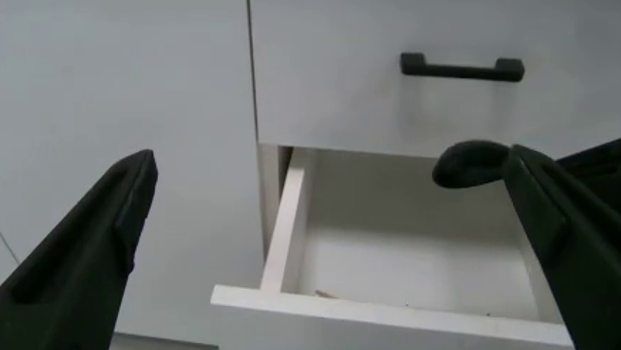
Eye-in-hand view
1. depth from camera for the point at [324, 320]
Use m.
0.337
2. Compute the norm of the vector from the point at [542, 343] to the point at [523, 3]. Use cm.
25.5
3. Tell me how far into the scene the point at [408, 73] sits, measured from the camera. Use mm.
393
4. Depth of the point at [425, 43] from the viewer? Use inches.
15.6
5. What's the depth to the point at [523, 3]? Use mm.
368
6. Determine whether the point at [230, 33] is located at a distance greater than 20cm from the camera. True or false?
True.
